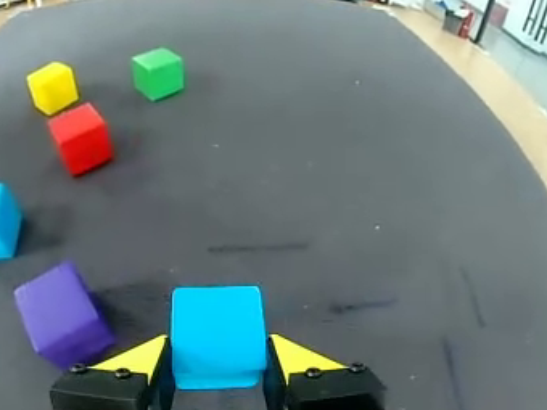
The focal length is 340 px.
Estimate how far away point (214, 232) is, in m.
0.179
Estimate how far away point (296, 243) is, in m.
0.177
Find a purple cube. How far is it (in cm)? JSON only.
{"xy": [63, 312], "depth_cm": 11.5}
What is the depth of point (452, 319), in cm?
15.0
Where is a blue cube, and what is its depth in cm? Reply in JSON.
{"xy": [217, 336], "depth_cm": 10.3}
